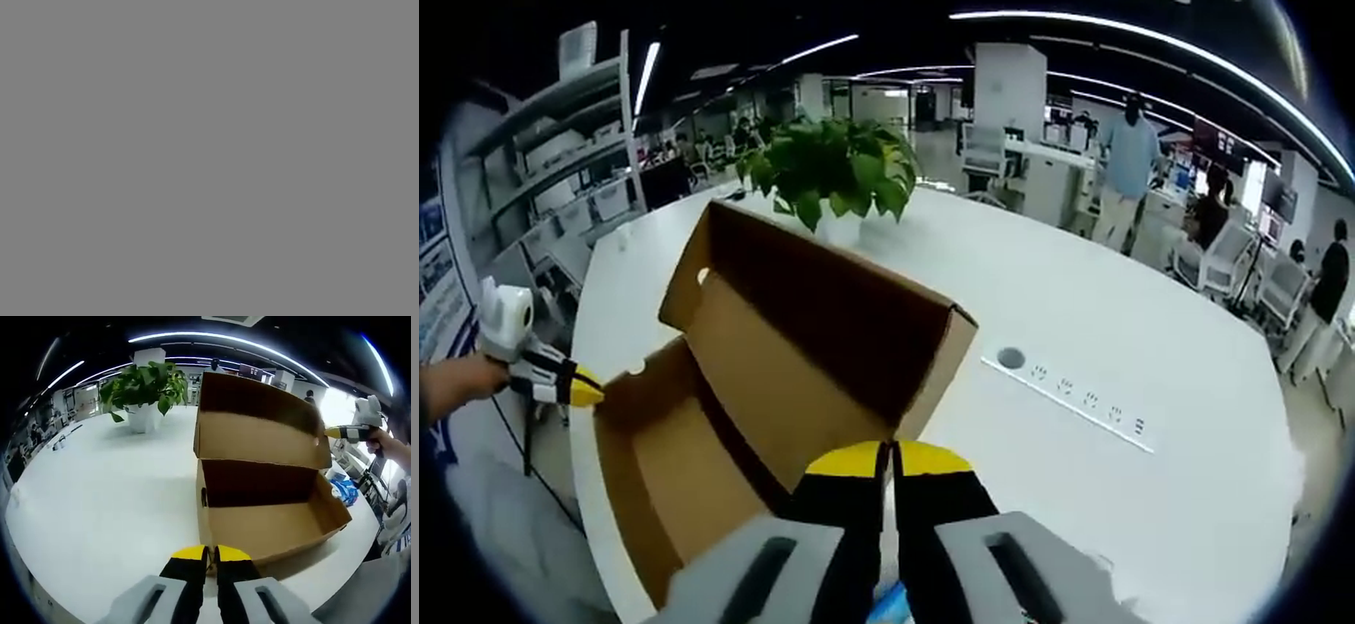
* **distance the shoe box located at (269, 509) to the potted plant located at (145, 390):** 491 millimetres.
* **farther from lens, the point at (291, 412) or the point at (134, 389):** The point at (134, 389).
* **camera range to the shoe box located at (269, 509):** 257 millimetres.
* **estimated depth of the potted plant located at (145, 390):** 319 millimetres.
* **distance from camera to the white worktop located at (96, 502):** 213 millimetres.
